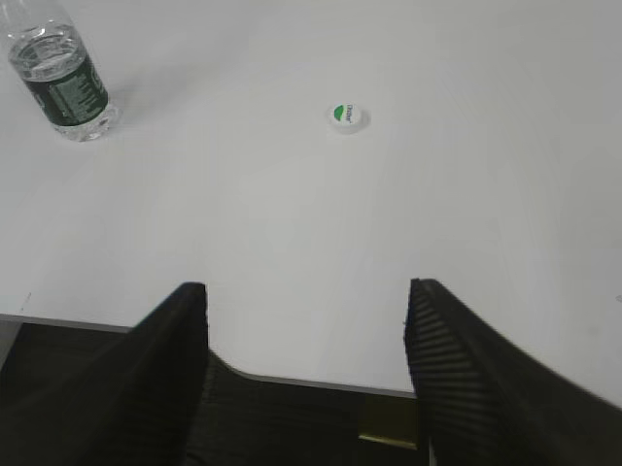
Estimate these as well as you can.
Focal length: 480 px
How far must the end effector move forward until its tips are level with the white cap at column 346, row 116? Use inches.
13.8 inches more.
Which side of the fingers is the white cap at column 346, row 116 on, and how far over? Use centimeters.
Looks like 4.2 centimeters right.
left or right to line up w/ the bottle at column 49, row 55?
The bottle at column 49, row 55? left.
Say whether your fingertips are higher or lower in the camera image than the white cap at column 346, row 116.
The fingertips are lower in the camera image.
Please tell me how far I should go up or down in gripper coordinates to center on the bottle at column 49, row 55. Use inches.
Go 1.2 inches up.
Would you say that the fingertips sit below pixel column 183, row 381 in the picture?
No.
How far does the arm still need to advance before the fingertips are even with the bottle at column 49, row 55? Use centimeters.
Something like 31.4 centimeters.
